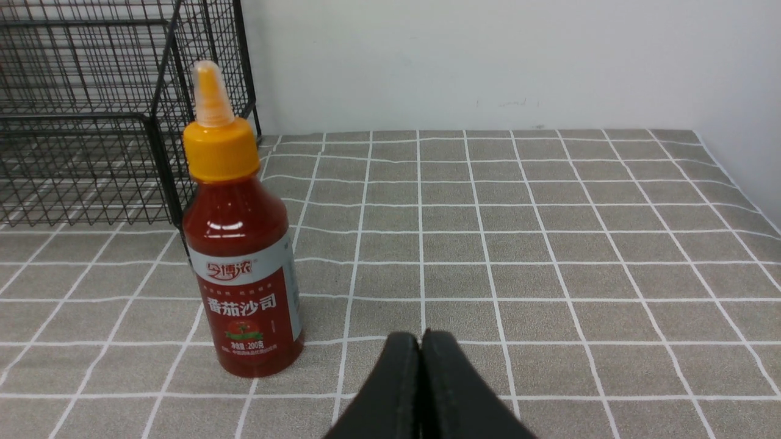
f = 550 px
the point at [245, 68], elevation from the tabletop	0.074m
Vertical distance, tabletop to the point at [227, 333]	0.035m
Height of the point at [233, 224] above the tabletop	0.103m
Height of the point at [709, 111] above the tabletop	0.024m
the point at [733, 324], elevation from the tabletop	0.000m
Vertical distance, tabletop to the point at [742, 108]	0.028m
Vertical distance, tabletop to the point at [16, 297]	0.000m
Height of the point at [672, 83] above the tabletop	0.053m
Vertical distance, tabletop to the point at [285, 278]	0.061m
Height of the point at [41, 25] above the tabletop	0.112m
